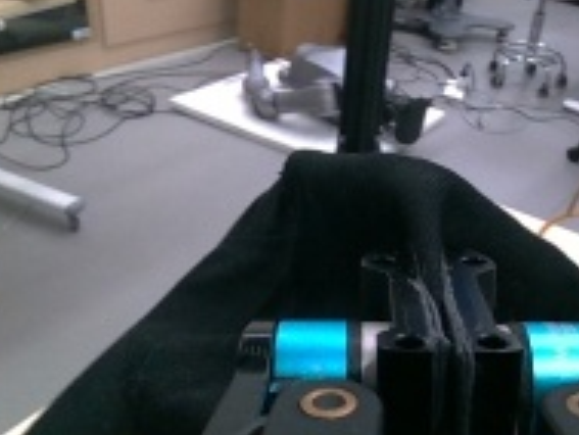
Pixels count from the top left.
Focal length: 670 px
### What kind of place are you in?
I'm in an indoor space that looks like a lab or workshop, with a grey floor and cables lying on it.

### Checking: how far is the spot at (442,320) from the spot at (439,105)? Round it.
roughly 2.9 m

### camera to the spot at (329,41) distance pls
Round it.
Its depth is about 3.3 m.

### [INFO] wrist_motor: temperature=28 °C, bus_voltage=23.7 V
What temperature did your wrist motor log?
The wrist motor logged a temperature of 28 °C.

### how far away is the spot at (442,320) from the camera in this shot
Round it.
Its depth is about 0.1 m.

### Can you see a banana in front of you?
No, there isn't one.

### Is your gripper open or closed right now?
My gripper is closed, pinching some dark fabric.

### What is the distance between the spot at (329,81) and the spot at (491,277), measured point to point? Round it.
I get 2.4 m.

